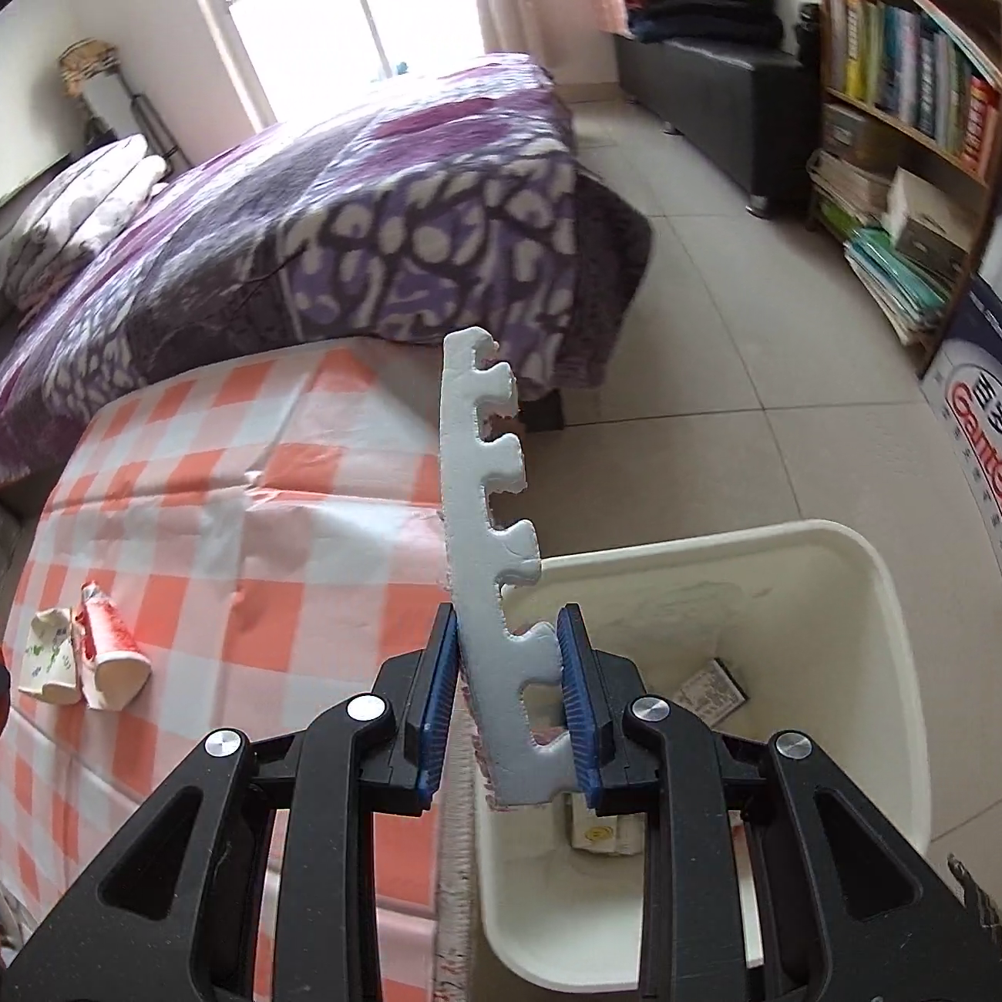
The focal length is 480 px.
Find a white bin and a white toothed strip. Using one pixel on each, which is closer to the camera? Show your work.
White bin: pixel (796, 606), depth ≈ 27.5 cm
White toothed strip: pixel (488, 558), depth ≈ 11.9 cm
Compare the depths: 11.9 < 27.5
Answer: white toothed strip
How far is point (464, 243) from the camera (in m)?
0.353
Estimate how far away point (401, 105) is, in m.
0.610
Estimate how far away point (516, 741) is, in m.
0.100
